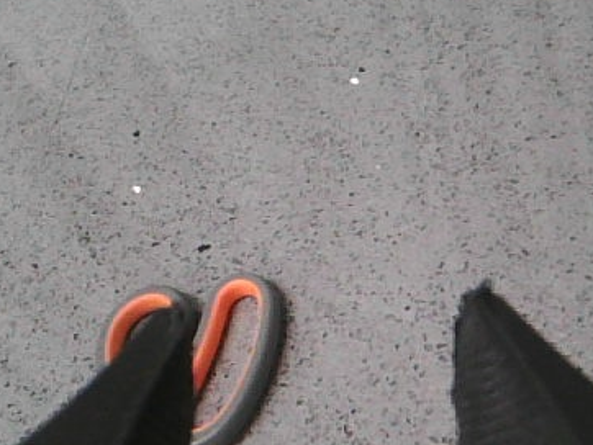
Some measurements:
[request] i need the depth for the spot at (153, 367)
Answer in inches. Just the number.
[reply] 4
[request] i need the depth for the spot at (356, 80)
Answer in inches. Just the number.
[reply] 16
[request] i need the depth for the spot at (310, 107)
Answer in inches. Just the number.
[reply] 16
